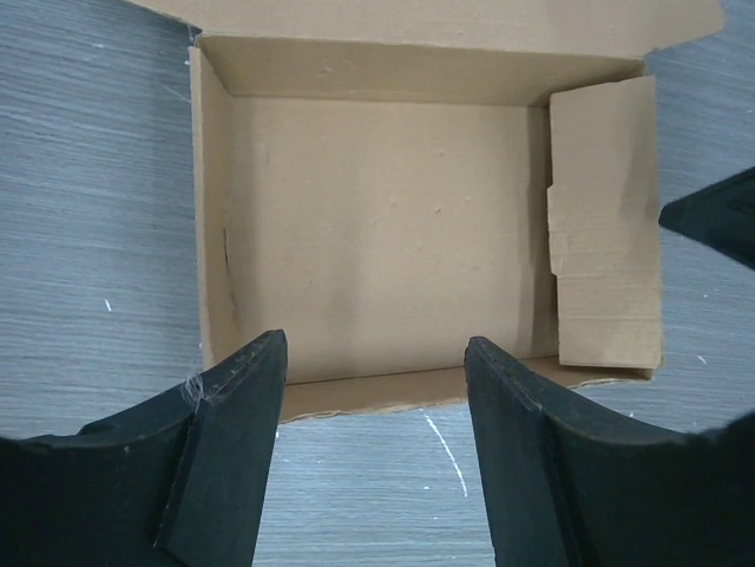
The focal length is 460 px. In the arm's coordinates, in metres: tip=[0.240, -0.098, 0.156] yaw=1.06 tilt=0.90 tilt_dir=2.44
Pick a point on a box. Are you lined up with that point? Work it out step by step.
Box: at (426, 176)
Going straight down, the gripper lands at: (318, 309)
Offset right in the picture ≈ 0.070 m
Offset up in the picture ≈ 0.088 m
Picture right, in the arm's axes = (cos(yaw), sin(yaw)) = (cos(1.06), sin(1.06)) = (0.489, 0.872)
Picture up, in the arm's axes = (-sin(yaw), cos(yaw)) = (-0.872, 0.489)
Move = offset right * picture right + offset up * picture up = 0.070 * (0.489, 0.872) + 0.088 * (-0.872, 0.489) = (-0.043, 0.104) m
Goal = tip + move = (0.240, -0.098) + (-0.043, 0.104) = (0.197, 0.006) m
Distance to move = sqrt((-0.043)^2 + 0.104^2) = 0.113 m
Lined up (within 0.02 m)? 0.113 >= 0.02, so no
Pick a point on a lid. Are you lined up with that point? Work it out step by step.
Lid: at (615, 28)
Going straight down, the gripper lands at: (318, 309)
Offset right in the picture ≈ 0.163 m
Offset up in the picture ≈ 0.168 m
Picture right, in the arm's axes = (cos(yaw), sin(yaw)) = (cos(1.06), sin(1.06)) = (0.489, 0.872)
Picture up, in the arm's axes = (-sin(yaw), cos(yaw)) = (-0.872, 0.489)
Move = offset right * picture right + offset up * picture up = 0.163 * (0.489, 0.872) + 0.168 * (-0.872, 0.489) = (-0.067, 0.224) m
Goal = tip + move = (0.240, -0.098) + (-0.067, 0.224) = (0.173, 0.126) m
Distance to move = sqrt((-0.067)^2 + 0.224^2) = 0.234 m
Lined up (within 0.02 m)? 0.234 >= 0.02, so no
